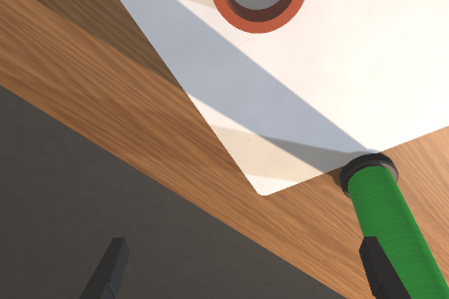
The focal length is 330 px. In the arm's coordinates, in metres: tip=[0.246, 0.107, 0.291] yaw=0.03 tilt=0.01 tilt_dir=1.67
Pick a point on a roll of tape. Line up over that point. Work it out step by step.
Roll of tape: at (265, 15)
Going straight down, the gripper lands at: (243, 18)
Gap right in the image ≈ 0.024 m
Gap up in the image ≈ 0.010 m
Image right, in the arm's axes = (cos(yaw), sin(yaw)) = (cos(0.03), sin(0.03)) = (1.000, 0.030)
Image up, in the arm's axes = (-sin(yaw), cos(yaw)) = (-0.030, 1.000)
Move = gap right × image right + gap up × image up = 0.024 × (1.000, 0.030) + 0.010 × (-0.030, 1.000) = (0.024, 0.011) m
Target = tip + move = (0.246, 0.107) + (0.024, 0.011) = (0.270, 0.118) m
Length of the move = √(0.024² + 0.011²) = 0.026 m
Lined up already (within 0.02 m)? 0.026 ≥ 0.02, so no
